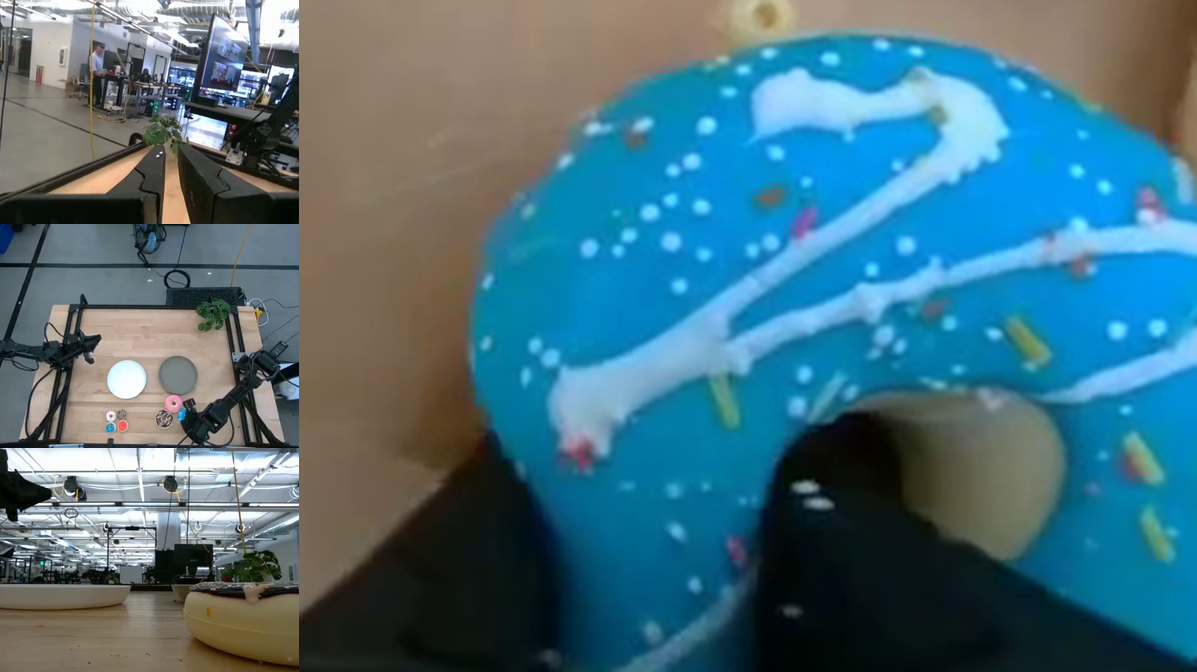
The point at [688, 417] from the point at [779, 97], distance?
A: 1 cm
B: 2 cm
B: 2 cm
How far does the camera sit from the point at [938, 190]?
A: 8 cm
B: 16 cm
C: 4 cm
A: 8 cm
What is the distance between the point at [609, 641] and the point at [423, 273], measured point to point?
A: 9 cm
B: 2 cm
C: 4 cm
C: 4 cm
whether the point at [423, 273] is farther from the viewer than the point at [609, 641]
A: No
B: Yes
B: Yes
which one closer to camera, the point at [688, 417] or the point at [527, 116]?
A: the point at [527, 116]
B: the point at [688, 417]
B: the point at [688, 417]
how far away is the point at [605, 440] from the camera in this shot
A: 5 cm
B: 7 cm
B: 7 cm
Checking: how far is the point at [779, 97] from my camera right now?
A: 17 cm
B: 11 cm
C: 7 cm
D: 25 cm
C: 7 cm
